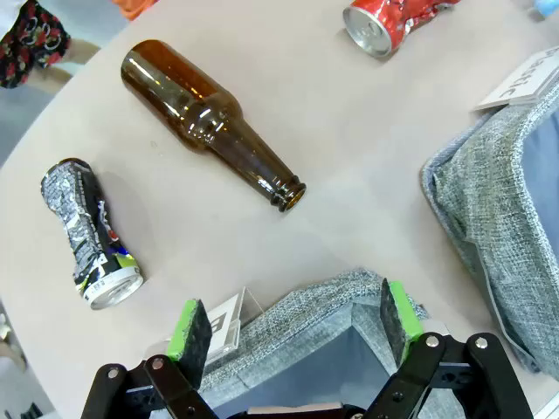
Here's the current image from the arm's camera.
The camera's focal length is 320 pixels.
Q1. Can the hand, opened 1 inch, get around the brown bottle? Answer yes or no.
A1. no

